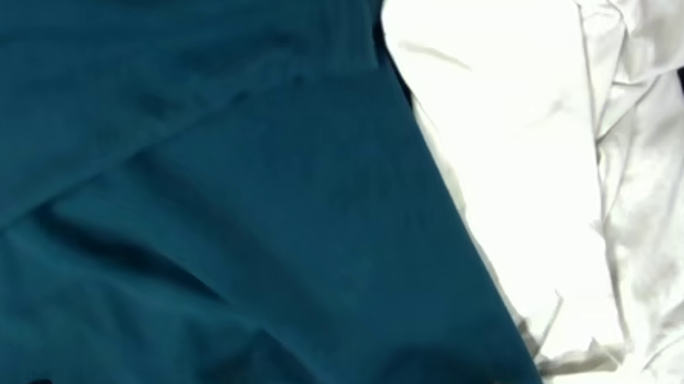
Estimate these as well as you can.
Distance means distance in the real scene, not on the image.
A straight line from the point at (515, 103) to the point at (86, 33) would be 23 cm long.
The distance between the lens and the point at (488, 145) is 25 cm.
When the point at (632, 83) and the point at (68, 331) are compared by distance to the camera, the closer is the point at (632, 83).
